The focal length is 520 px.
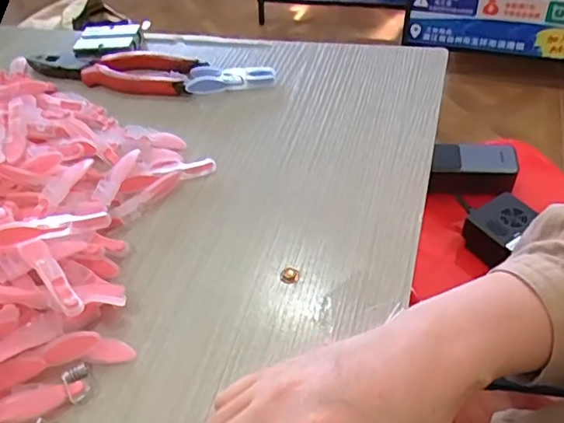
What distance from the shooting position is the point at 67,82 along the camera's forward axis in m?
0.515

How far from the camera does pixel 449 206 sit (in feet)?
2.322

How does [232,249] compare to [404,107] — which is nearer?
[232,249]

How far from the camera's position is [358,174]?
1.257 feet

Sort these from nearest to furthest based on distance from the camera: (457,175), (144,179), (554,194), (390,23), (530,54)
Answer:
(144,179), (457,175), (554,194), (530,54), (390,23)

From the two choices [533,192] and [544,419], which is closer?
[544,419]

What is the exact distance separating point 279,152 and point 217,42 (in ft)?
0.621

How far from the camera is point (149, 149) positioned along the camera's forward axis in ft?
1.396

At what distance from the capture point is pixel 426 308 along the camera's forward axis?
10.36 inches

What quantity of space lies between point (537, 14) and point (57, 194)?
1.622m

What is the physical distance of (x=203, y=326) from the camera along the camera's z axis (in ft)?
1.029

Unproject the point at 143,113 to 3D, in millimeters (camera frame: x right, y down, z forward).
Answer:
(-125, -89, 474)

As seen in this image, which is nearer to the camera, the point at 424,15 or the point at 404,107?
the point at 404,107

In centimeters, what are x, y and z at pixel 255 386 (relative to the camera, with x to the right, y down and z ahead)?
(-1.2, 8.1, 24.3)

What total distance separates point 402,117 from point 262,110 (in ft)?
0.387

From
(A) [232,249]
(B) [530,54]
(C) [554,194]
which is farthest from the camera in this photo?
(B) [530,54]

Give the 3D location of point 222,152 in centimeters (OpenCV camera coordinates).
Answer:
(-4.8, -4.8, 42.1)

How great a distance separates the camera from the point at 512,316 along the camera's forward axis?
0.829 feet

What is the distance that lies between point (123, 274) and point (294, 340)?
0.124 m

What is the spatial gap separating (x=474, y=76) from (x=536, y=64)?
0.185 m

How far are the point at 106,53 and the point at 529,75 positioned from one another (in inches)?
57.73

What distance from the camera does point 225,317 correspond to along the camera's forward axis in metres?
0.317

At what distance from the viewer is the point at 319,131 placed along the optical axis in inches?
16.61
